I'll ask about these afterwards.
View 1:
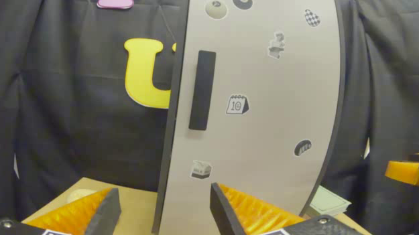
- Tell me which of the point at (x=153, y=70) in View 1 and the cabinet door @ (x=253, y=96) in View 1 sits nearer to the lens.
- the cabinet door @ (x=253, y=96) in View 1
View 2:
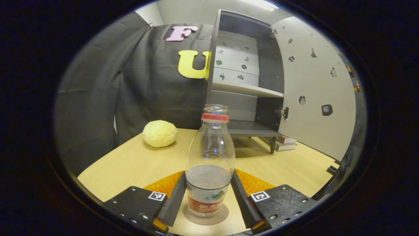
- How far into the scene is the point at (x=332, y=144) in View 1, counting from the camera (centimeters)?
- 43.3 centimeters
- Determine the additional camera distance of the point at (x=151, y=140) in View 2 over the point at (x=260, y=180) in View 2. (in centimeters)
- 32.1 centimeters
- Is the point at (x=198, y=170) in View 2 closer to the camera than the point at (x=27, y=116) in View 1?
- yes
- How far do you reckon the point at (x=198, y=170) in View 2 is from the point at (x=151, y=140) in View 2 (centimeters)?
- 40.2 centimeters
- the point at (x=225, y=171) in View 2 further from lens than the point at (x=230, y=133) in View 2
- no
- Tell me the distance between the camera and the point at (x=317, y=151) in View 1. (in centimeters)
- 43.7 centimeters
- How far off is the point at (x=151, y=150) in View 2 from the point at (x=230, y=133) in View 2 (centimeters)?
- 36.2 centimeters
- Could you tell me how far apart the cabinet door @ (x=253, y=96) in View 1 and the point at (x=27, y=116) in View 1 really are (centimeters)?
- 99.7 centimeters
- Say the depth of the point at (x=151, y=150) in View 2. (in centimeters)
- 41.3 centimeters
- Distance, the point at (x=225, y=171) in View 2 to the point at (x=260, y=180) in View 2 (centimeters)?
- 4.8 centimeters
